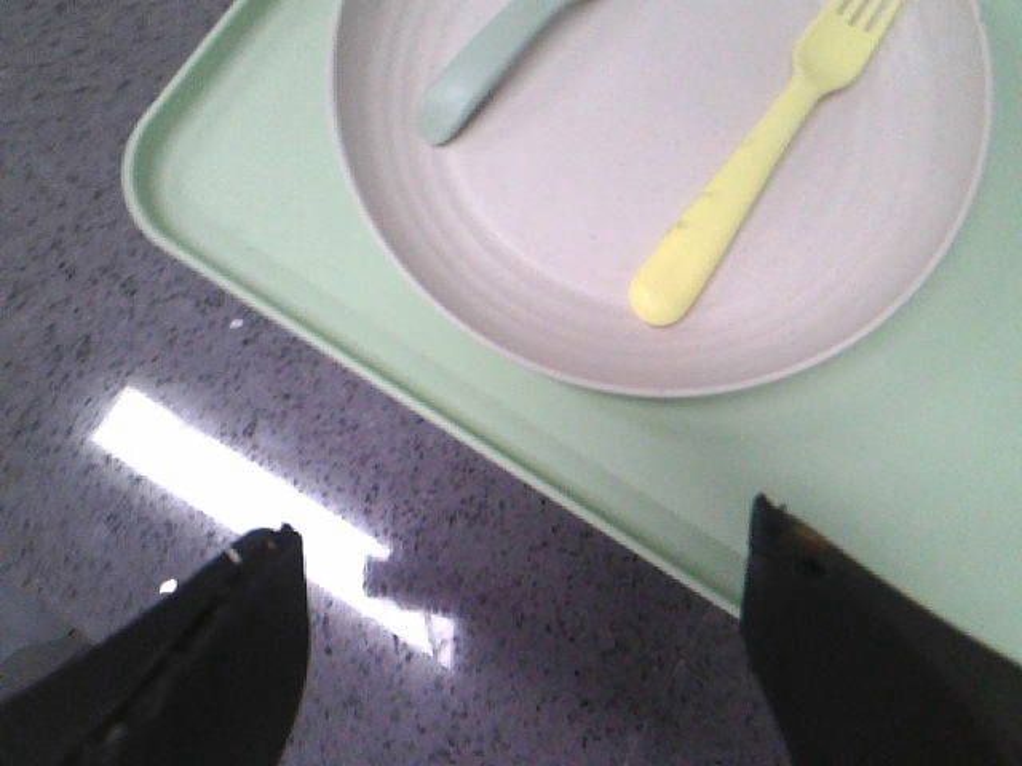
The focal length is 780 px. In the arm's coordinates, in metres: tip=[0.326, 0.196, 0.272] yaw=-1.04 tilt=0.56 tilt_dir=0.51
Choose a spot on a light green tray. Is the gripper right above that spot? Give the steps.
Light green tray: at (888, 446)
Going straight down, the gripper lands at: (516, 547)
Gap right in the image ~ 0.130 m
Gap up in the image ~ 0.032 m
Image right, in the arm's axes = (cos(yaw), sin(yaw)) = (cos(-1.04), sin(-1.04)) = (0.506, -0.862)
Image up, in the arm's axes = (-sin(yaw), cos(yaw)) = (0.862, 0.506)
Move = gap right * image right + gap up * image up = 0.130 * (0.506, -0.862) + 0.032 * (0.862, 0.506) = (0.093, -0.096) m
New position = tip + move = (0.326, 0.196) + (0.093, -0.096) = (0.419, 0.100) m
Distance to move = sqrt(0.093**2 + (-0.096)**2) = 0.134 m
Lined up (within 0.02 m)? 0.134 >= 0.02, so no
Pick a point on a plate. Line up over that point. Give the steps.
Plate: at (522, 224)
Going straight down, the gripper lands at: (516, 547)
Gap right in the image ~ 0.005 m
Gap up in the image ~ 0.113 m
Image right, in the arm's axes = (cos(yaw), sin(yaw)) = (cos(-1.04), sin(-1.04)) = (0.506, -0.862)
Image up, in the arm's axes = (-sin(yaw), cos(yaw)) = (0.862, 0.506)
Move = gap right * image right + gap up * image up = 0.005 * (0.506, -0.862) + 0.113 * (0.862, 0.506) = (0.100, 0.053) m
New position = tip + move = (0.326, 0.196) + (0.100, 0.053) = (0.426, 0.249) m
Distance to move = sqrt(0.100**2 + 0.053**2) = 0.113 m
Lined up before the move (within 0.02 m)? 0.113 >= 0.02, so no
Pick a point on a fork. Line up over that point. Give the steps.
Fork: at (835, 48)
Going straight down, the gripper lands at: (516, 547)
Gap right in the image ~ 0.122 m
Gap up in the image ~ 0.179 m
Image right, in the arm's axes = (cos(yaw), sin(yaw)) = (cos(-1.04), sin(-1.04)) = (0.506, -0.862)
Image up, in the arm's axes = (-sin(yaw), cos(yaw)) = (0.862, 0.506)
Move = gap right * image right + gap up * image up = 0.122 * (0.506, -0.862) + 0.179 * (0.862, 0.506) = (0.216, -0.015) m
New position = tip + move = (0.326, 0.196) + (0.216, -0.015) = (0.542, 0.181) m
Distance to move = sqrt(0.216**2 + (-0.015)**2) = 0.217 m
Lined up before the move (within 0.02 m)? 0.217 >= 0.02, so no
